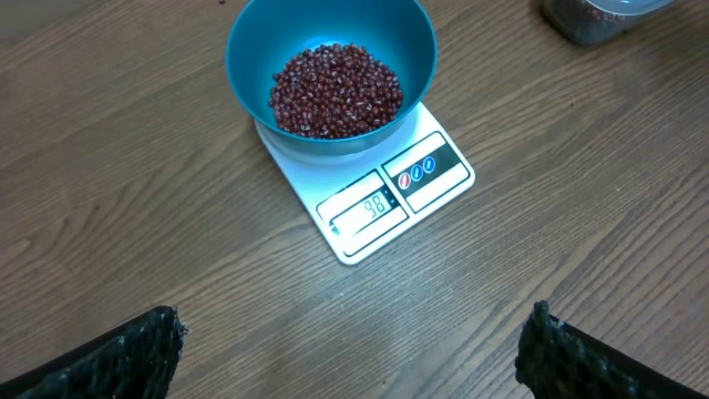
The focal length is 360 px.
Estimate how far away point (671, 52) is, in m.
0.399
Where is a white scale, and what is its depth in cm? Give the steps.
Pixel: (370, 192)
Edge pixels: (300, 197), (428, 111)
Size in pixels = √((428 - 300)² + (197 - 111)²) = 154 px
Physical size ≈ 15.0 cm
Depth = focal length · physical size / size in pixels = 360 · 15.0 / 154 = 35.1 cm
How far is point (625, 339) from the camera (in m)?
0.309
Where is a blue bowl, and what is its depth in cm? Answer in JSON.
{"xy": [281, 27], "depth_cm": 32.5}
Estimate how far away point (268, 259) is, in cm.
33.4
